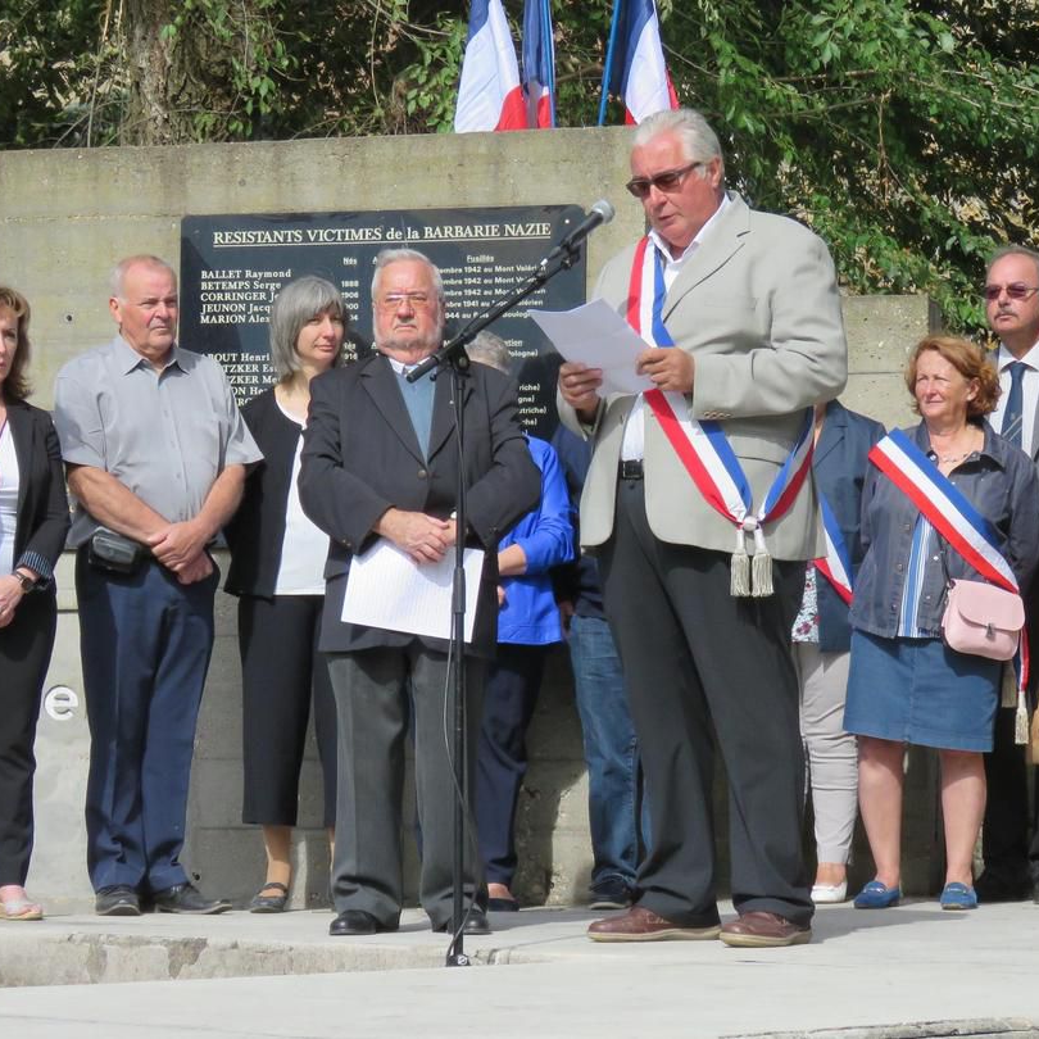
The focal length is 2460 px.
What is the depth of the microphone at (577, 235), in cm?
631.2
